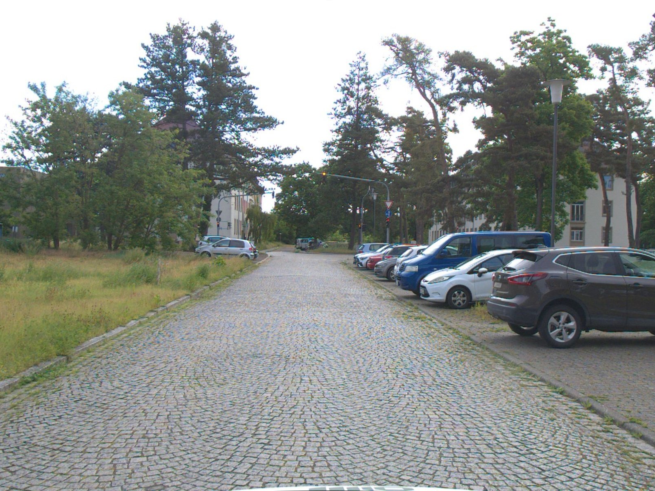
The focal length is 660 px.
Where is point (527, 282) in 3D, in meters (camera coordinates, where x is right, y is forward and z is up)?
(3.26, 10.77, -0.57)

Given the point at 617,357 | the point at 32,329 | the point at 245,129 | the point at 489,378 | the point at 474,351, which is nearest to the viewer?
the point at 489,378

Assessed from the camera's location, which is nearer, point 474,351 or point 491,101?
point 474,351

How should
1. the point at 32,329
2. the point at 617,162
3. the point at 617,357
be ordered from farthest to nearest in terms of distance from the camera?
1. the point at 617,162
2. the point at 617,357
3. the point at 32,329

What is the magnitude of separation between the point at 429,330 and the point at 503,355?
2.44m

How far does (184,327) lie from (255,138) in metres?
55.0

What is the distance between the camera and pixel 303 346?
964 cm

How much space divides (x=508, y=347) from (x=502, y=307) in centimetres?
89

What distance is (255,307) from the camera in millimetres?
15638

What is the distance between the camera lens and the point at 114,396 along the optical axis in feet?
21.3

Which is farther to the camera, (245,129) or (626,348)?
(245,129)

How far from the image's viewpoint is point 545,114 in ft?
171

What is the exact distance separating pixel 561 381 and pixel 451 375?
134cm

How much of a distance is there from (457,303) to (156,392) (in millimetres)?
11483

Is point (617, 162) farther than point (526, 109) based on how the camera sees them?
Yes

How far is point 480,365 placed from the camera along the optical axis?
8.81 m

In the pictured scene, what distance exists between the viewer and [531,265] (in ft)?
35.5

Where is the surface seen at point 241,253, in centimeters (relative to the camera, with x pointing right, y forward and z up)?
(-549, 4226, -46)

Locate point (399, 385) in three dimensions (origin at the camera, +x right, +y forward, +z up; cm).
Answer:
(79, 729, -147)

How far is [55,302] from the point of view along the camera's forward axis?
14611 millimetres

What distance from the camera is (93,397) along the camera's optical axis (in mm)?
6510

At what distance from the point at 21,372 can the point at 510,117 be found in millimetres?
41155

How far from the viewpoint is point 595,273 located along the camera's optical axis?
10798 mm
